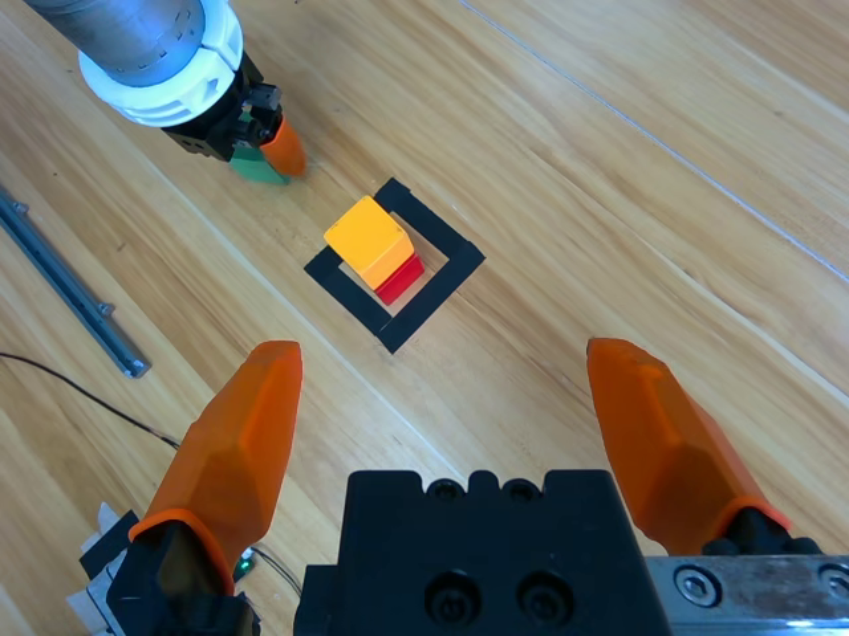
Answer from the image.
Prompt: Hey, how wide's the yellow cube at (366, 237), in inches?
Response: approximately 1.9 in

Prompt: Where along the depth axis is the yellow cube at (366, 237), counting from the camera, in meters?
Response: approximately 0.326 m

